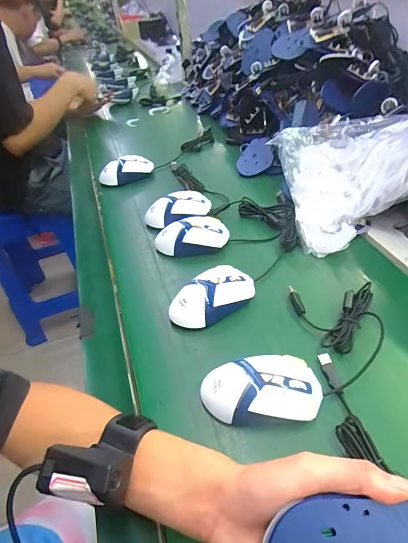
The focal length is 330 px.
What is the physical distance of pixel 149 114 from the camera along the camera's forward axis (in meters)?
1.182

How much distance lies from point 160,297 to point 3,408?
0.768 ft

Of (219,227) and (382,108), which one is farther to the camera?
(382,108)

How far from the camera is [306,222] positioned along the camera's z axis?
551mm

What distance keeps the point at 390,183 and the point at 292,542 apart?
1.647 feet

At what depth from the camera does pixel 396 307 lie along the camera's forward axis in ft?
1.752

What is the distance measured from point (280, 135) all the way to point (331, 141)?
0.098m

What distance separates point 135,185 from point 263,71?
46.9 centimetres

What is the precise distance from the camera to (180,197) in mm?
621

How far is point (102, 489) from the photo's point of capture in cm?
22.0

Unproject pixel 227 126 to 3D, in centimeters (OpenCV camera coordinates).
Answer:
(6.8, -42.7, 97.5)

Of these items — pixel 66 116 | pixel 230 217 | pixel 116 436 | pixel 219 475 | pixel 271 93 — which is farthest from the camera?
pixel 66 116

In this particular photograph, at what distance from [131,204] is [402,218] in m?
0.537

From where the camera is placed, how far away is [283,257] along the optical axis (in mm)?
533

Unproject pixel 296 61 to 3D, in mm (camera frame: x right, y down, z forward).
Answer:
(220, -499, 785)

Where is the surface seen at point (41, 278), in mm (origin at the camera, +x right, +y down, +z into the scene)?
(-885, 38, 1803)

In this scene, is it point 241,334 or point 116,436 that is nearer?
point 116,436

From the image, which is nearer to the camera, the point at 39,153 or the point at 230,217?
the point at 230,217

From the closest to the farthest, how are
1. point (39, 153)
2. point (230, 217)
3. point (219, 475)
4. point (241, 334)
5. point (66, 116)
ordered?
point (219, 475)
point (241, 334)
point (230, 217)
point (39, 153)
point (66, 116)

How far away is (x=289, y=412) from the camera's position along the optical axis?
0.324 metres

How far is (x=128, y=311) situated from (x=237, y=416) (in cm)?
23.4

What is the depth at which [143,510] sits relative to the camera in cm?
25.4

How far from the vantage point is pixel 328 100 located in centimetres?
73.2
